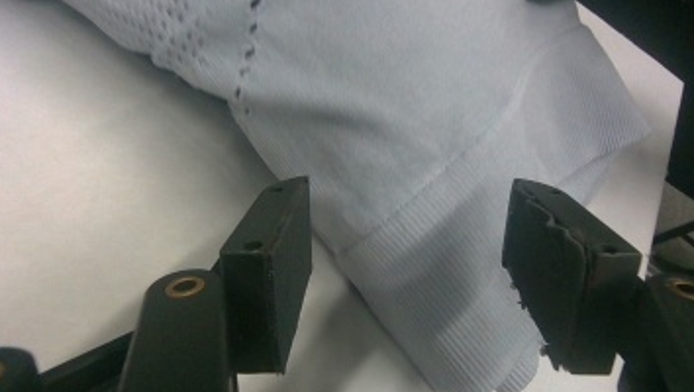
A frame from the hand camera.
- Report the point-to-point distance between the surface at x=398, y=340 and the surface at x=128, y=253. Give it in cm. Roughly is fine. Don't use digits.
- Nine centimetres.
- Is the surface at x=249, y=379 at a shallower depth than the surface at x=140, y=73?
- Yes.
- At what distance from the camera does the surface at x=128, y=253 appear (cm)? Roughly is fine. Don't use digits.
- Thirteen centimetres.
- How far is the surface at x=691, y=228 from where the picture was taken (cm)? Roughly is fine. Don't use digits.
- Eighty-seven centimetres.
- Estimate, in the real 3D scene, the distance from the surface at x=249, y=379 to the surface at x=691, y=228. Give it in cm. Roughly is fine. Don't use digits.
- One hundred seven centimetres.
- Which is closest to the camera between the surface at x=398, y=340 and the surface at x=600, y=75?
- The surface at x=398, y=340.
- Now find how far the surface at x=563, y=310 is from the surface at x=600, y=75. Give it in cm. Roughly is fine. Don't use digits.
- Fourteen centimetres.
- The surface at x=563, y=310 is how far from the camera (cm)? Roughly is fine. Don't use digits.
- Seven centimetres.
